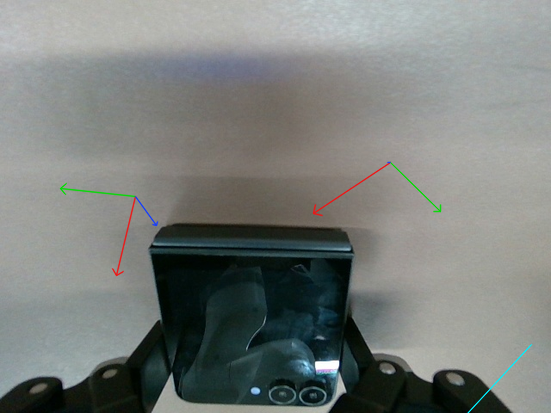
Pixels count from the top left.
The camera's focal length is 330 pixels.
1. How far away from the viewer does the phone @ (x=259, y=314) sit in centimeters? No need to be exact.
12
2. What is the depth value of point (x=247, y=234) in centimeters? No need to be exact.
12
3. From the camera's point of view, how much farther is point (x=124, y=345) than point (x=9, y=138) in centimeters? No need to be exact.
4
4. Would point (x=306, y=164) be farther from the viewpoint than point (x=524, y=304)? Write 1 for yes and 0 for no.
0
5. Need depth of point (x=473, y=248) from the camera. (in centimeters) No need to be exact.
13
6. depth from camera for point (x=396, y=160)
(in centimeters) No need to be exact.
11
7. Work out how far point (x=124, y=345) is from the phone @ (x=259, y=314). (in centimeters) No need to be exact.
7
